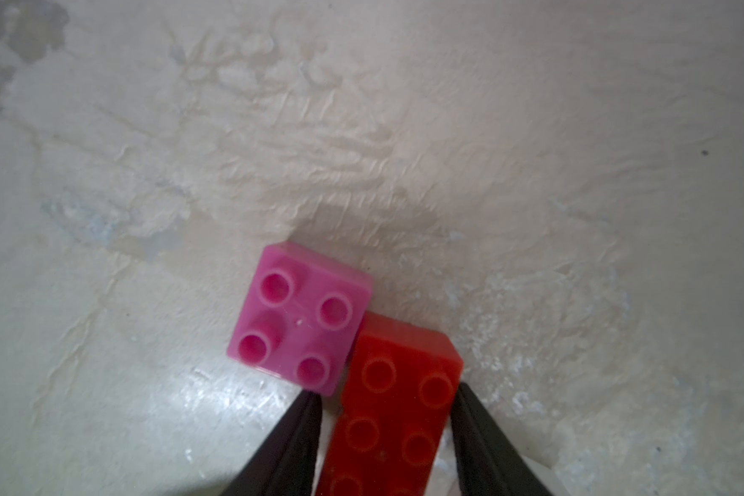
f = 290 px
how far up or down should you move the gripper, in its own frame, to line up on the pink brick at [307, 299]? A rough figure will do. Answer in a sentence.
That's 4 cm up, gripper frame.
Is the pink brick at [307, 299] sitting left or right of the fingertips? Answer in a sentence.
I'm going with left.
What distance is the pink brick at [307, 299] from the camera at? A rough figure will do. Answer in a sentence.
The pink brick at [307, 299] sits about 8 cm away.
